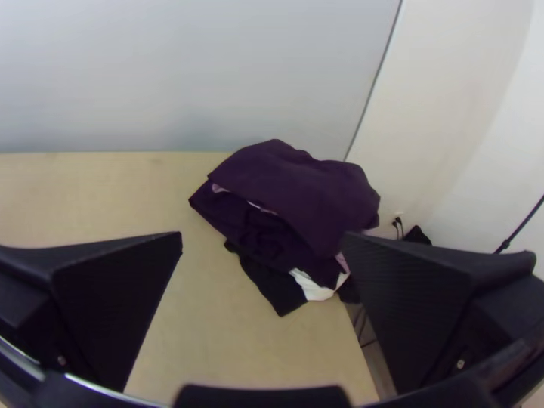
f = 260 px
Looking at this photo, what's the depth of the spot at 91,200? Reply in plain English.
Answer:
It's 43.0 centimetres away.
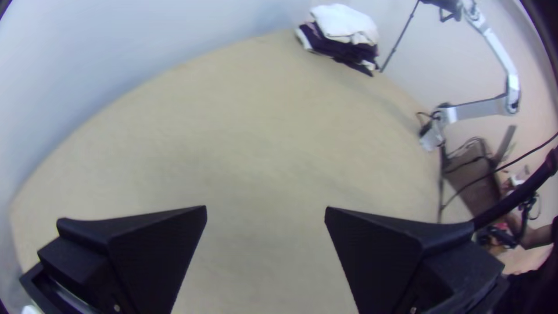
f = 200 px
Looking at this photo, what's the depth of the spot at 104,159? Reply in plain English.
Answer:
It's 27.4 centimetres away.
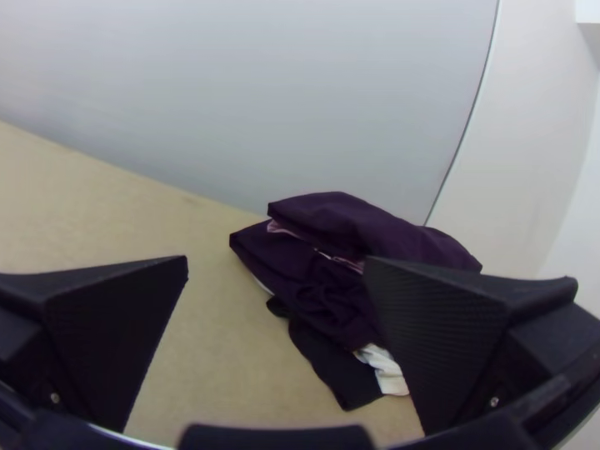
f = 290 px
Looking at this photo, what's the depth of the spot at 100,48? Reply in plain English.
Answer:
It's 41.3 centimetres away.
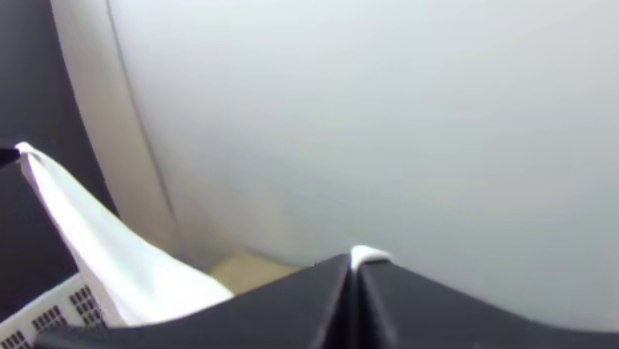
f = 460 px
Looking at this photo, what's the depth of the spot at 590,165? Reply in plain English.
Answer:
It's 53.7 centimetres away.
